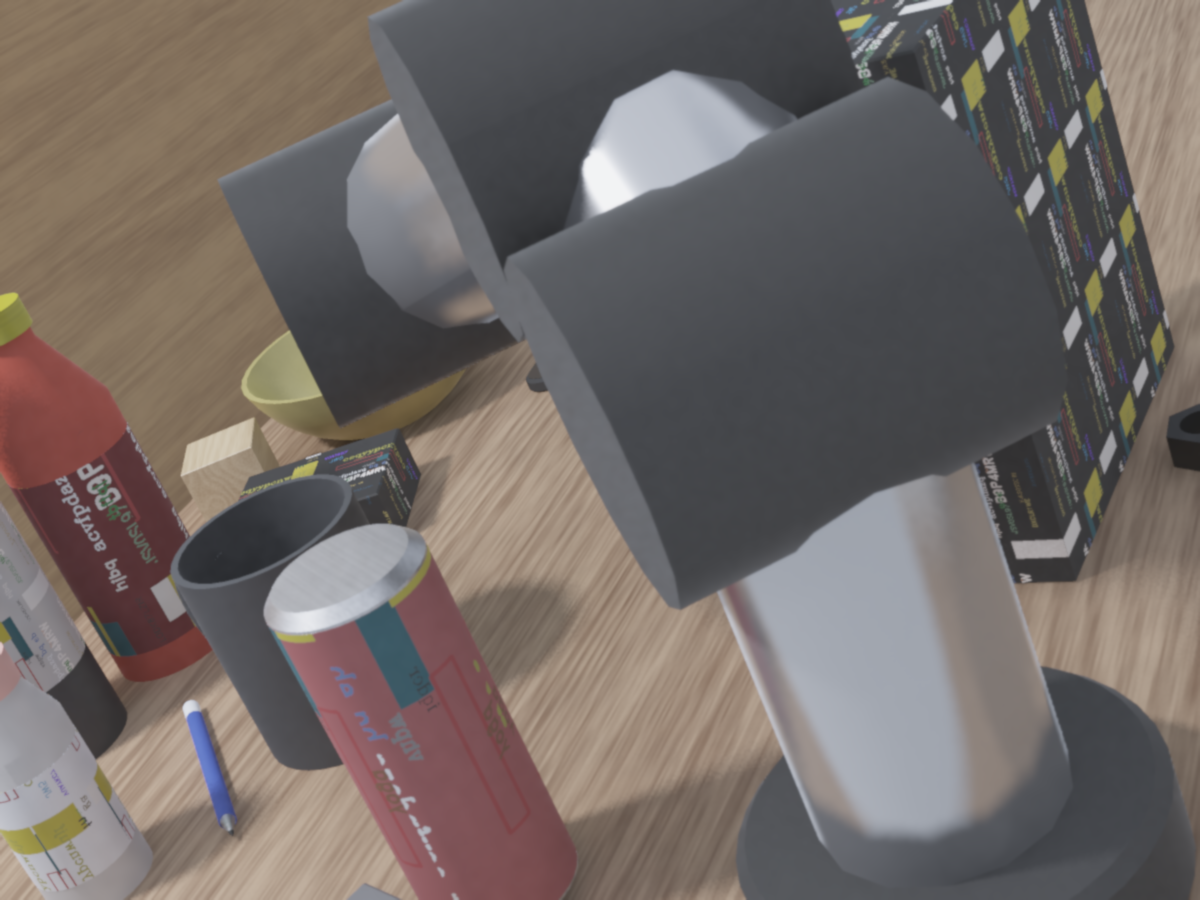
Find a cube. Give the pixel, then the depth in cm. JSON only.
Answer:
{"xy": [225, 465], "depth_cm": 92.5}

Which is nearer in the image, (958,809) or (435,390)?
(958,809)

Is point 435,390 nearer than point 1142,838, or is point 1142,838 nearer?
point 1142,838

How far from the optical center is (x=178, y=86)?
1.427 meters

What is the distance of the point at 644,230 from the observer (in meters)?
0.409

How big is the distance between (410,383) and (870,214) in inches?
9.74

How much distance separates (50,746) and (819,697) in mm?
328

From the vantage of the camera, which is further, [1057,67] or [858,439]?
[1057,67]

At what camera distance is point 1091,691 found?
0.518 m

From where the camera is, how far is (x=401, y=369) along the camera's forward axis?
0.602m

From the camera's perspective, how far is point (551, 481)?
2.791 feet

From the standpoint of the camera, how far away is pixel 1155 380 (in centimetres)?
71.7

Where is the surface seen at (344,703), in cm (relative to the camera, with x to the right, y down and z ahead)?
(-7.6, 7.5, 53.1)

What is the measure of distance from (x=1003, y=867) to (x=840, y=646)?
0.272 feet

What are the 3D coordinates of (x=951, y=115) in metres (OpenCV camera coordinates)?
(0.110, -0.105, 0.563)

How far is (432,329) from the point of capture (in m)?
0.595

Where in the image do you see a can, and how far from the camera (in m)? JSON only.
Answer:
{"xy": [419, 719], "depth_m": 0.534}

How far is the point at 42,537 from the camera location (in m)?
0.801

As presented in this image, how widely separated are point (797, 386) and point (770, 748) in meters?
0.244
